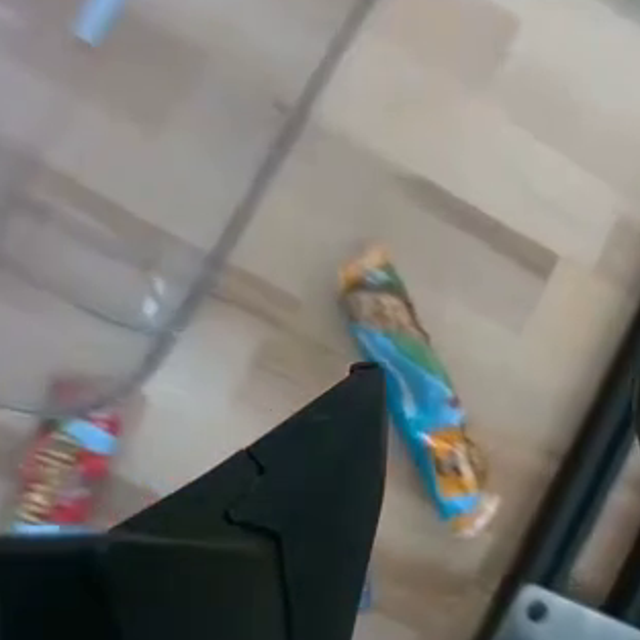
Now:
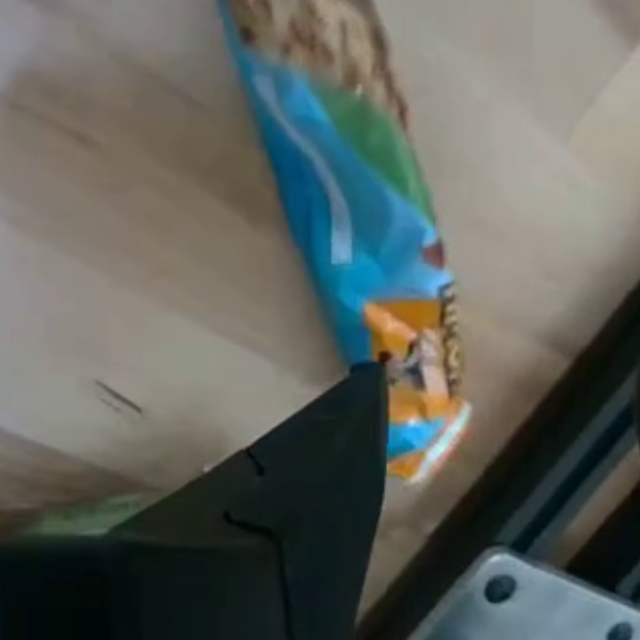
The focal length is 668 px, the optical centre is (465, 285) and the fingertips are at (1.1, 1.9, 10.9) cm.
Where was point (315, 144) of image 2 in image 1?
[389, 360]
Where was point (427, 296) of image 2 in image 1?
[453, 424]
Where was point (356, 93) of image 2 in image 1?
[404, 333]
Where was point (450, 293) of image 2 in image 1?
[466, 421]
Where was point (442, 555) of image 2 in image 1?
[500, 600]
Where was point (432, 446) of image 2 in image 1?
[477, 517]
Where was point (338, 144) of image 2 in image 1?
[399, 358]
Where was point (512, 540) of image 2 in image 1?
[538, 577]
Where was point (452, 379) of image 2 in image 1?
[478, 471]
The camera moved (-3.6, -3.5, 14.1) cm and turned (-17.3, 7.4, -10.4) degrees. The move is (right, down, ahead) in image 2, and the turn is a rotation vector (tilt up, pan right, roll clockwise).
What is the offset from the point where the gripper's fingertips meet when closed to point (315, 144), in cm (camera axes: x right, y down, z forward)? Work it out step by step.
Same point in image 1: (389, 360)
Lens distortion: small, but the point shifts too little to triangulate reliably
Estimated depth ≈ 13.4 cm
Right of the camera = (x - centre x) × depth / focal length = (315 - 465) × 13.4 / 668 = -3.0 cm
Down from the camera = (y - centre y) × depth / focal length = (144 - 285) × 13.4 / 668 = -2.8 cm
Offset = (right, down, depth) - fingertips = (-3.0, -2.8, 13.4) - (1.1, 1.9, 10.9) = (-4.1, -4.7, 2.5) cm
Between the fingers? no
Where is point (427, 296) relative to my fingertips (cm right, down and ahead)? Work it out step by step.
Same point in image 1: (453, 424)
Lens distortion: small
Without the rotation = (453, 424) rotated by (17.3, -7.4, 10.4) degrees = (360, 209)
Parallax in y = 209 - 296 = -87 px
Pixels from centre = 209 - 285 = -76 px
Depth = (focal length × move down - pixels from centre × move ahead) / parallax = (668 × (-3.5) - (-76) × 14.1) / (-87) = (-2338 - (-1071.6)) / (-87) = -1266.4 / (-87) = 14.6 cm
Right of the camera = (x - centre x) × depth / focal length = (427 - 465) × 14.6 / 668 = -0.8 cm
Down from the camera = (y - centre y) × depth / focal length = (296 - 285) × 14.6 / 668 = 0.2 cm
Offset = (right, down, depth) - fingertips = (-0.8, 0.2, 14.6) - (1.1, 1.9, 10.9) = (-1.9, -1.7, 3.7) cm
Between the fingers? no
